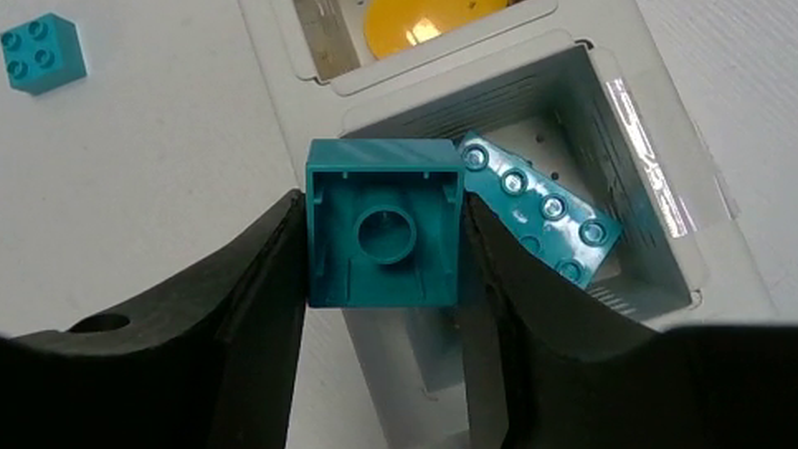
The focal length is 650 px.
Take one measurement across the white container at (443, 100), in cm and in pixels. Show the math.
Real span ~ 10.5 cm
Opposite edges: (293, 163), (641, 18)
Span in the image = sqrt((641 - 293)**2 + (163 - 18)**2) = 377 px
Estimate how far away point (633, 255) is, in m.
0.22
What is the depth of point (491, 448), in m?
0.08
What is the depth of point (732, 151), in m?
0.29
